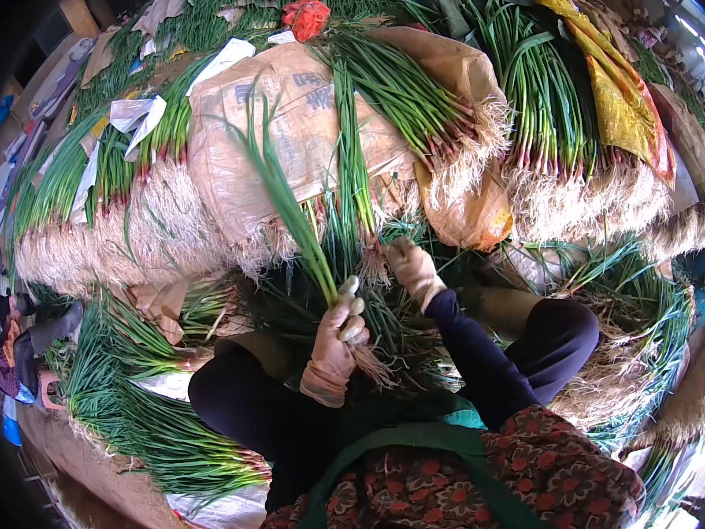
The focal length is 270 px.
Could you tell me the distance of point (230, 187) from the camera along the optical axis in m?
0.463

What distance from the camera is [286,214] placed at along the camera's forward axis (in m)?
0.453

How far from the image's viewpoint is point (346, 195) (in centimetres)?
53.5

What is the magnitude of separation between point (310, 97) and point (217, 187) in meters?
0.296

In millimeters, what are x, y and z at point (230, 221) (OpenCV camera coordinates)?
(-225, -78, 456)

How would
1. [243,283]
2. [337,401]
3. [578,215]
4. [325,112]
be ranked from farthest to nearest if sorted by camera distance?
[243,283] → [325,112] → [578,215] → [337,401]

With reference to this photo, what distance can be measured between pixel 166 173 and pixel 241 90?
0.777 ft

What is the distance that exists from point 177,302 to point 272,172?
47.5 cm

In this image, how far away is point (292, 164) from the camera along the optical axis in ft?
1.670

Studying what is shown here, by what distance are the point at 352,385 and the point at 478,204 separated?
487mm

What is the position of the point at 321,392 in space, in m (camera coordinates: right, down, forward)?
(-0.046, 0.176, 0.343)

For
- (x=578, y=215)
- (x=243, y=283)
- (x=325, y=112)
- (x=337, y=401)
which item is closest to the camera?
(x=337, y=401)

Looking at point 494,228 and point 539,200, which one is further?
point 494,228

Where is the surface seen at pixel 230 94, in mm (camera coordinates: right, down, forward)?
(-267, -355, 448)

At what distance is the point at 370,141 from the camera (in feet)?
1.831

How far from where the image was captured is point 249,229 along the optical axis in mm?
472

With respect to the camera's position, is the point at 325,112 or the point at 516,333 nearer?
the point at 516,333

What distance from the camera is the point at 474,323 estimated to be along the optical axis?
0.369 m

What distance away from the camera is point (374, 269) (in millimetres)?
551

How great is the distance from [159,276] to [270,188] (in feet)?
1.441

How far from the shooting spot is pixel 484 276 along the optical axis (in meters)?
0.676

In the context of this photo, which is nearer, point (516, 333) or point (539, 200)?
point (539, 200)

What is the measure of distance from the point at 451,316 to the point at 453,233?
0.258 m
